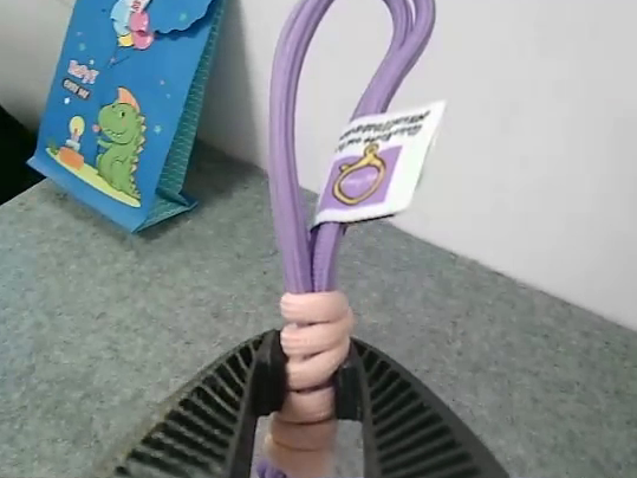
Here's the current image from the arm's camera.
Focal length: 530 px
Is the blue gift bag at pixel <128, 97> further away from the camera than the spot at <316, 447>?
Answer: Yes.
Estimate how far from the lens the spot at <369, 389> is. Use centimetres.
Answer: Roughly 10.7 cm.
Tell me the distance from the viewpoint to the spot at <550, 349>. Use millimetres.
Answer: Roughly 444 mm.
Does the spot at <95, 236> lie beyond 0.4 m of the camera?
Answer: Yes.
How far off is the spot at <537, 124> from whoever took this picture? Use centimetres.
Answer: Roughly 40.2 cm.
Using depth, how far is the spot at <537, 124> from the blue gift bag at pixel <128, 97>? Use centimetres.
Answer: Roughly 40.5 cm.
